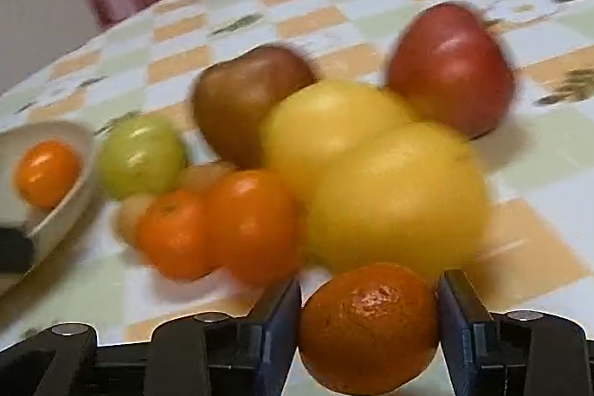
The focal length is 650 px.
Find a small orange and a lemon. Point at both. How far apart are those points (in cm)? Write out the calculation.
Small orange: pixel (366, 330), depth ≈ 12.8 cm
Lemon: pixel (405, 201), depth ≈ 19.5 cm
Offset across the image ≈ 2.3 cm
Depth offset = 19.5 - 12.8 = 6.7 cm
Distance = √(offset across the image² + depth offset²) = √(2.3² + 6.7²) = 7.1 cm
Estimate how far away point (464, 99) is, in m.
0.267
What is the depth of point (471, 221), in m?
0.201
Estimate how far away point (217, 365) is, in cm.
9.5
